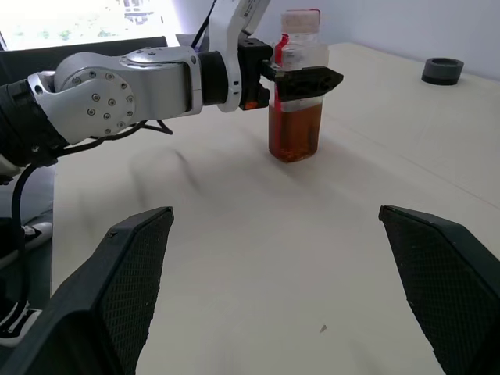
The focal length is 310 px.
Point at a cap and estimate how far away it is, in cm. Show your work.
Position in the image: (301, 21)
Edge pixels: (281, 21), (319, 21)
Span in pixels = 319 - 281 = 38 px
Physical span ≈ 3.6 cm
Depth = focal length * physical span / span in pixels = 310 * 3.6 / 38 = 29.4 cm
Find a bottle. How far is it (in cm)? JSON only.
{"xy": [295, 119], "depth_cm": 34.2}
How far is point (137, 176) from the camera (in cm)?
36.9
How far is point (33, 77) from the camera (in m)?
0.243
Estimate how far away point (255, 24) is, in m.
0.278
